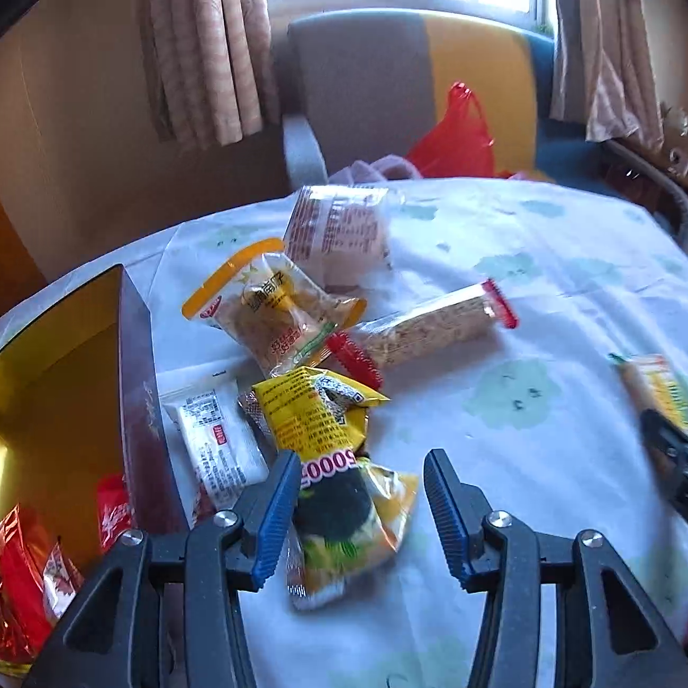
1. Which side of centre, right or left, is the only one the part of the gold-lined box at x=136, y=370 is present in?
Left
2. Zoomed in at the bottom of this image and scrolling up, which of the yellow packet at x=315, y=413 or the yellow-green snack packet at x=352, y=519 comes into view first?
The yellow-green snack packet
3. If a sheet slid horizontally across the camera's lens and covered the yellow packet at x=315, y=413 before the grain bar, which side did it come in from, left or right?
Left
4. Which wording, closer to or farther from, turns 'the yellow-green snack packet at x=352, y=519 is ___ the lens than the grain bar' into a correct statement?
Closer to
